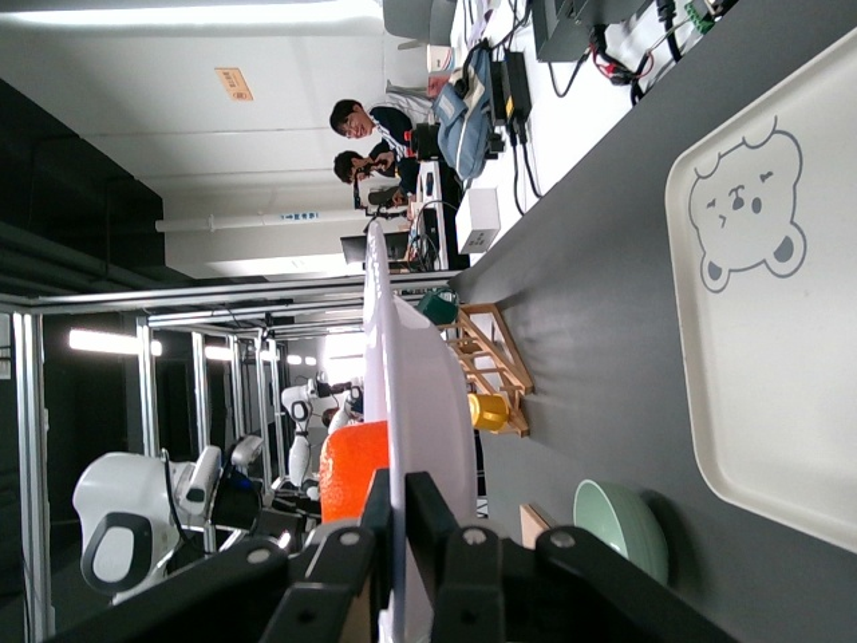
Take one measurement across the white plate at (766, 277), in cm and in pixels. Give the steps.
Physical size ≈ 27.2 cm
Opposite edges: (761, 97), (761, 513)
Apparent size = 513 - 97 = 416 px
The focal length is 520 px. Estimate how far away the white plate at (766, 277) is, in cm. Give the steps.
Distance from the camera = focal length × physical size / apparent size = 520 × 27.2 / 416 = 34.0 cm
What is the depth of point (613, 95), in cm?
55.7
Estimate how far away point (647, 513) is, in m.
0.49
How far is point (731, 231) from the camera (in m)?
0.37
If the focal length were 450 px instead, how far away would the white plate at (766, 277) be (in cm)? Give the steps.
Distance from the camera = focal length × physical size / apparent size = 450 × 27.2 / 416 = 29.4 cm
